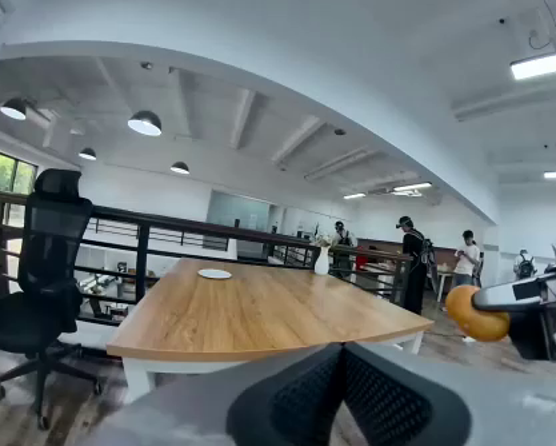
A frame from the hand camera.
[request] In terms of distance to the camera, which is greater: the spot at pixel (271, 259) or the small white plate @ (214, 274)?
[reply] the spot at pixel (271, 259)
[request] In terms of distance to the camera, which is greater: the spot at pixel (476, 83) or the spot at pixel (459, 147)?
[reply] the spot at pixel (459, 147)
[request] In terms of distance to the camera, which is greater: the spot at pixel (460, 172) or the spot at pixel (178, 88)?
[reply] the spot at pixel (178, 88)
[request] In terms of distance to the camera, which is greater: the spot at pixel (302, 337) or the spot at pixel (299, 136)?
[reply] the spot at pixel (299, 136)
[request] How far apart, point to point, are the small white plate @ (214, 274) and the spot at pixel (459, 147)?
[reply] about 3.95 m
